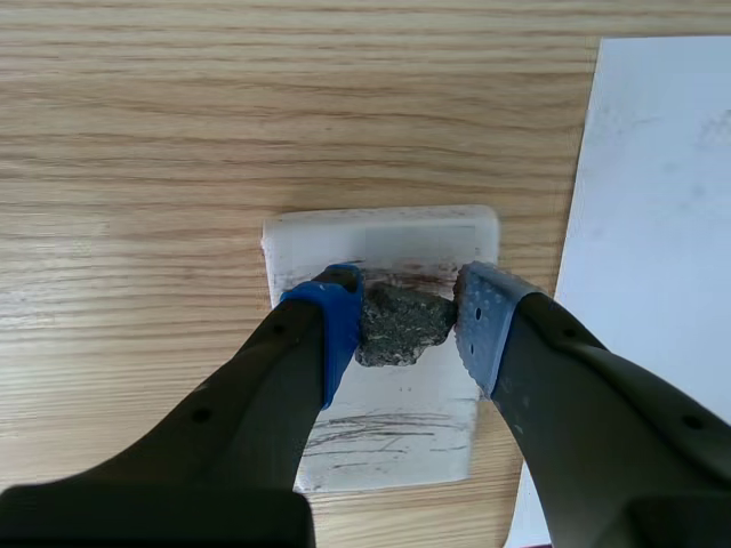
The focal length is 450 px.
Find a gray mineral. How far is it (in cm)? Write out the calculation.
Pixel: (404, 322)
Endpoints: (361, 322), (447, 336)
Size in pixels = √((447 - 361)² + (336 - 322)²) = 87 px
Actual size ≈ 2.5 cm
Depth = focal length · actual size / size in pixels = 450 · 2.5 / 87 = 12.9 cm
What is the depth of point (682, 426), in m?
0.07
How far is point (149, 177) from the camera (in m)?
0.12
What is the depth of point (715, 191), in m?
0.13
